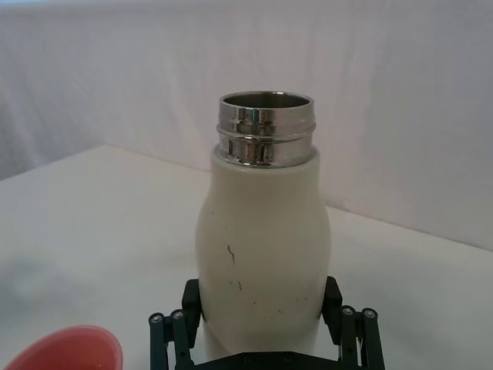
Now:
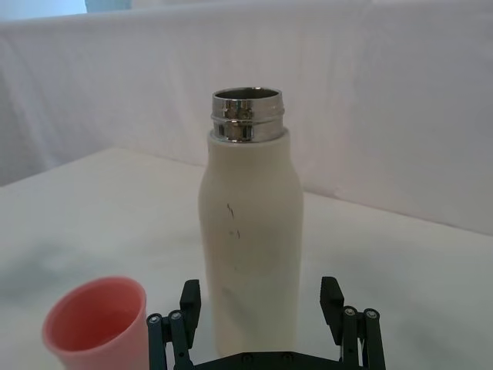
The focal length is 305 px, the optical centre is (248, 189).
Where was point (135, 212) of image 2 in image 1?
[123, 222]
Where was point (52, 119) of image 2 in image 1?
[38, 113]
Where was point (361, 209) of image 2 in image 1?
[374, 224]
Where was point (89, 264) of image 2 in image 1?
[66, 286]
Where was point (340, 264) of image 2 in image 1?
[353, 292]
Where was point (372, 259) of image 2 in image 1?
[390, 287]
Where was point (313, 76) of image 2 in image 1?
[325, 75]
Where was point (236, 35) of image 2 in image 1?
[239, 26]
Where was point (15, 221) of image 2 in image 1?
out of view
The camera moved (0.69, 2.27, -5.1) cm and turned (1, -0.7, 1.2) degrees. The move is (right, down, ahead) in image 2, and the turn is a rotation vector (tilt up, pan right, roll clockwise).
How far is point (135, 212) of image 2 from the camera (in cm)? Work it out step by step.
Match in image 1: (123, 222)
Lens distortion: small
Corrected for the turn = (123, 222) rotated by (-1, 0.7, -1.2) degrees = (128, 230)
Parallax in y = 230 - 212 = 18 px
Pixels from centre = 230 - 189 = 41 px
Depth = (focal length * move down - pixels from centre * move ahead) / parallax = (305 * 2.27 - 41 * (-5.1)) / 18 = (692.35 - (-209.1)) / 18 = 901.45 / 18 = 50.1 cm
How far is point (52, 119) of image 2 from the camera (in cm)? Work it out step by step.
Match in image 1: (38, 113)
Lens distortion: small
Corrected for the turn = (38, 113) rotated by (-1, 0.7, -1.2) degrees = (43, 124)
Parallax in x = 43 - 52 = -9 px, too small to triangulate
Estimated depth ~ 87.0 cm
